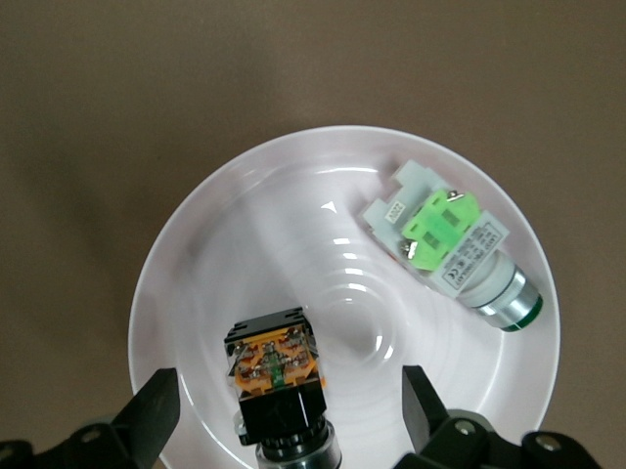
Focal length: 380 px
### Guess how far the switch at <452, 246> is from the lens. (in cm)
15 centimeters

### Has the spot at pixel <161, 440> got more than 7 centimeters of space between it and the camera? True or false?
True

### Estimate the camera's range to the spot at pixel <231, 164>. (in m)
0.15 meters

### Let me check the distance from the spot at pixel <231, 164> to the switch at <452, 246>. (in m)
0.09 meters

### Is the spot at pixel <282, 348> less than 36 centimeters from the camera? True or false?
True

